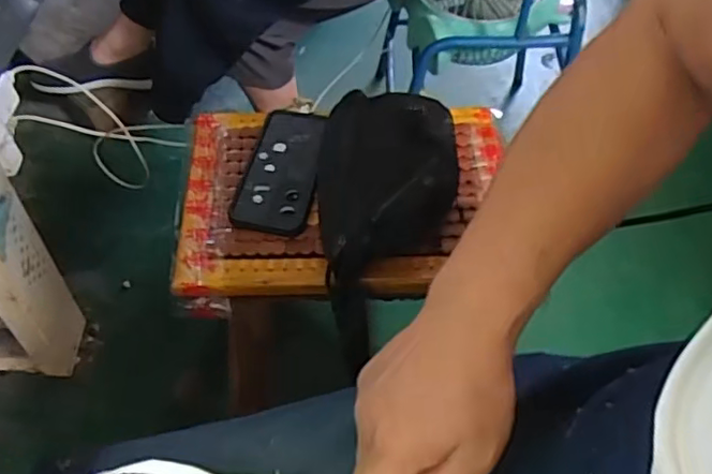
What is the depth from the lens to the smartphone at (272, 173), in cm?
70.5
